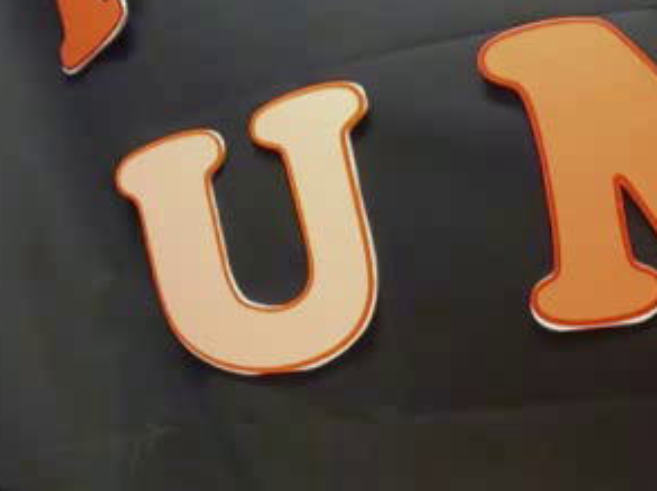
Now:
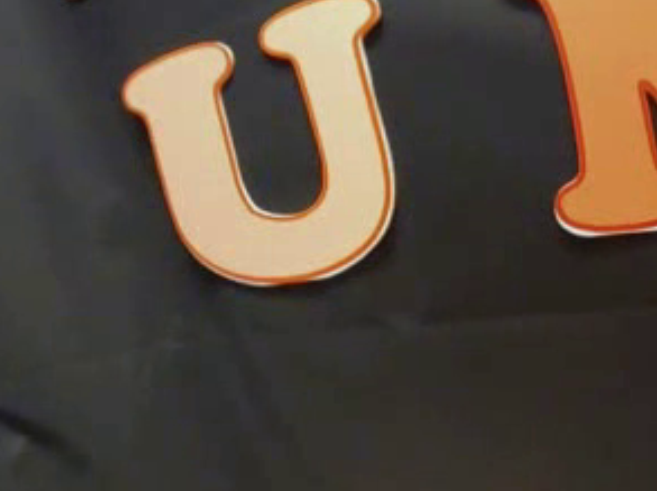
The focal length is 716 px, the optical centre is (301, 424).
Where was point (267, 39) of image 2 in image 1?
[258, 129]
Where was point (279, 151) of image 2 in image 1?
[266, 242]
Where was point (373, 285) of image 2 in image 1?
[356, 376]
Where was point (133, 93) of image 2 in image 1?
[126, 177]
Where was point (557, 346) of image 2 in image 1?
[531, 434]
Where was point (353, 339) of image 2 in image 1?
[336, 428]
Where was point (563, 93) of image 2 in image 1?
[541, 189]
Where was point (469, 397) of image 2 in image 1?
[447, 483]
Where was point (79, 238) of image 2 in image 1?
[72, 319]
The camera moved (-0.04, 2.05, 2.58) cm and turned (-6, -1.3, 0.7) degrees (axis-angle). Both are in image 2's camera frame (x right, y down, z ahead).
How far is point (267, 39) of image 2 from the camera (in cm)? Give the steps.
Same point in image 1: (258, 129)
Lens distortion: too large to triangulate
Depth by eye: about 61.2 cm
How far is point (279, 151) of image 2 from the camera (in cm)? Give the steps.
Same point in image 1: (266, 242)
Lens distortion: too large to triangulate
Depth by eye: about 66.3 cm
